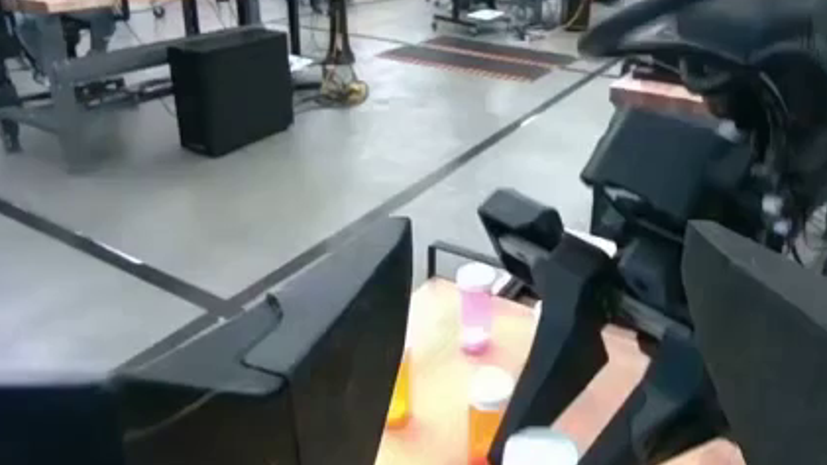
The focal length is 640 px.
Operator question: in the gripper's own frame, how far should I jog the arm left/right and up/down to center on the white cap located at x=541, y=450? The gripper should go 0.3 cm to the right and 12.4 cm down.
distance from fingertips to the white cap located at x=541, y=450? It measures 14.6 cm.
